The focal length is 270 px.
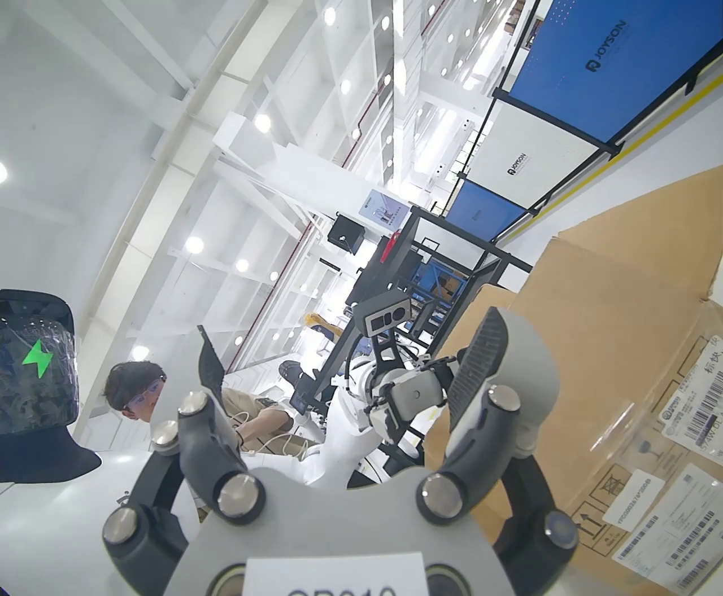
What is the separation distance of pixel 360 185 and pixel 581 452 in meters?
4.161

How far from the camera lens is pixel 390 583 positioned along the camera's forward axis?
0.151 ft

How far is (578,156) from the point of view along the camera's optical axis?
2405 mm

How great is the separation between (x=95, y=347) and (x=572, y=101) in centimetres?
563.8

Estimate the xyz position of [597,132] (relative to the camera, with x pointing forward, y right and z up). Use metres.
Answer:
(2.120, 2.044, 1.385)

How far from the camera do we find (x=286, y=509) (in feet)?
0.185

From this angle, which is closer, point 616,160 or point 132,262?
point 616,160

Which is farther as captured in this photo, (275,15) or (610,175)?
(275,15)

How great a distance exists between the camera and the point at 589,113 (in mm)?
2015

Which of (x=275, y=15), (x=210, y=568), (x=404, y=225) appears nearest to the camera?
(x=210, y=568)

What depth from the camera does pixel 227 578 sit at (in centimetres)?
4.8

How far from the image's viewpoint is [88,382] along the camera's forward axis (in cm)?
332.8

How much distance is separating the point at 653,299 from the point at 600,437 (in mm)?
129

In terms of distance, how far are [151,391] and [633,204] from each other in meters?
1.481

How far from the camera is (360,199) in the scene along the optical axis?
13.129 feet

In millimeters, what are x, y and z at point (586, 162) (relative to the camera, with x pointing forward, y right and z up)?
(2424, 2185, 1268)

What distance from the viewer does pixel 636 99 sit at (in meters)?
1.714

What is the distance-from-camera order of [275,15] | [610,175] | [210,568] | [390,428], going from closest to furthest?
1. [210,568]
2. [390,428]
3. [610,175]
4. [275,15]

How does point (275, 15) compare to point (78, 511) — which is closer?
point (78, 511)

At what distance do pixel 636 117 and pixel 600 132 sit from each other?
11.60 inches

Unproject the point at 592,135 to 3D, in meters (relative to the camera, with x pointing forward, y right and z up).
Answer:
(2.162, 2.037, 1.381)

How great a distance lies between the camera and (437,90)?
16.149 feet

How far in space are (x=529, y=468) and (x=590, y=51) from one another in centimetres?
276.8
